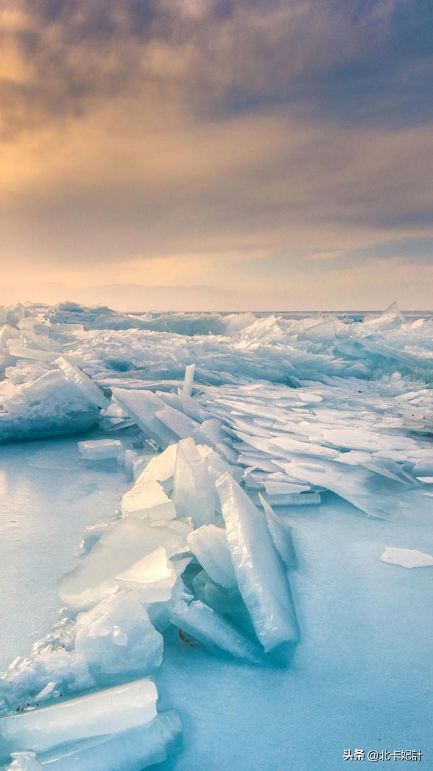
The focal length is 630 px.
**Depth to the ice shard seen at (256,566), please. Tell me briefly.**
Along the camera's viewing axis, the ice shard seen at (256,566) is 2.79 m out.

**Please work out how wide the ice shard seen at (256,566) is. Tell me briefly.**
The true width of the ice shard seen at (256,566) is 0.21 m.

